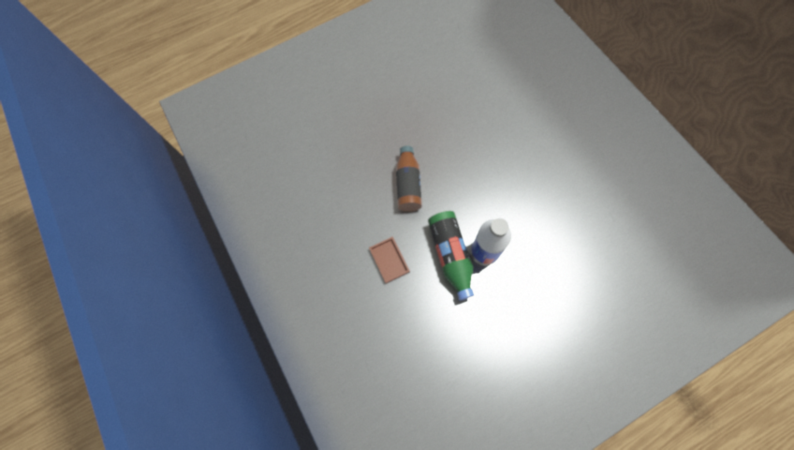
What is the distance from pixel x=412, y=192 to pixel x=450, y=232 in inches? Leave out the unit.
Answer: 4.5
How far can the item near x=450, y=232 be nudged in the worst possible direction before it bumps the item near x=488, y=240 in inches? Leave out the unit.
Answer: 0.4
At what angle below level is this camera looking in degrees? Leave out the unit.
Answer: 71
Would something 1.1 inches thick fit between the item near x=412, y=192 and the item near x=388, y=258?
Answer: Yep.
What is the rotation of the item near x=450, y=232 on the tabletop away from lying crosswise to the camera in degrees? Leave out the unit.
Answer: 75
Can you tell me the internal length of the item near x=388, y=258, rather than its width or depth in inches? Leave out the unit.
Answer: 2.8
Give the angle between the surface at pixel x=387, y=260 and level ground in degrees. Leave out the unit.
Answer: 0
